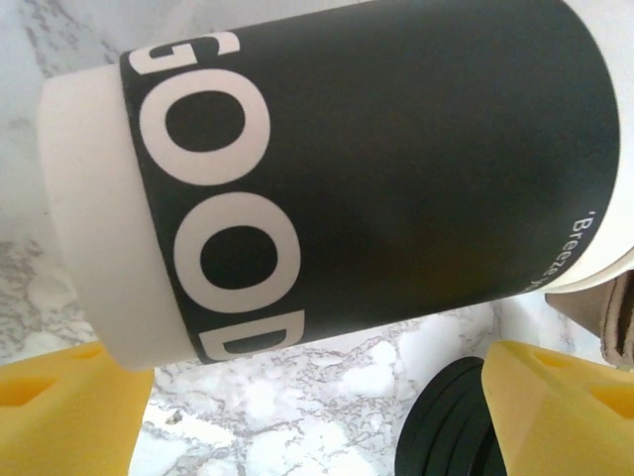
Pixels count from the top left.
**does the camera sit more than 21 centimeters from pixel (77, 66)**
Nope.

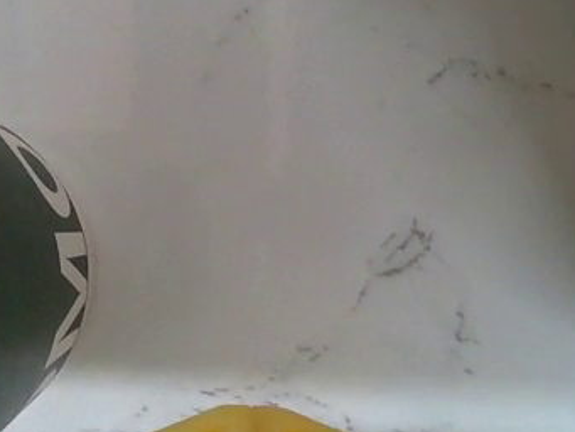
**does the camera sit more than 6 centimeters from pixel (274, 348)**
Yep.

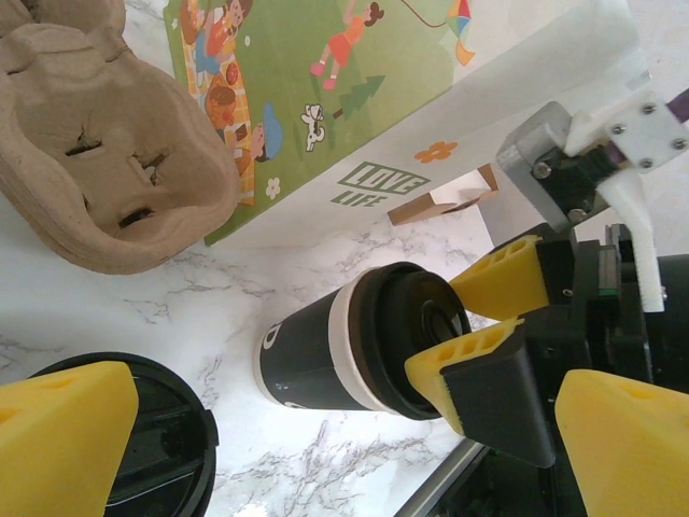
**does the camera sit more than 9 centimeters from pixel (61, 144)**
Yep.

